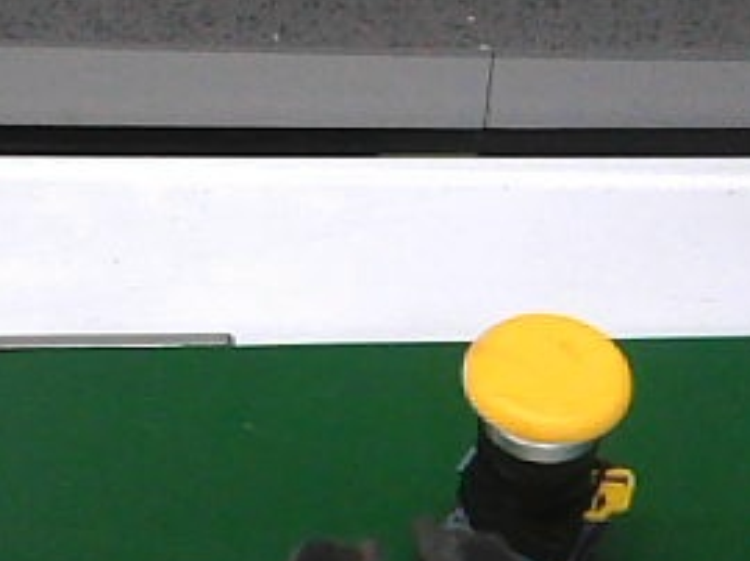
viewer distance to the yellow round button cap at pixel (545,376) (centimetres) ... 31.0
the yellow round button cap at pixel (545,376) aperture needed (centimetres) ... 3.8
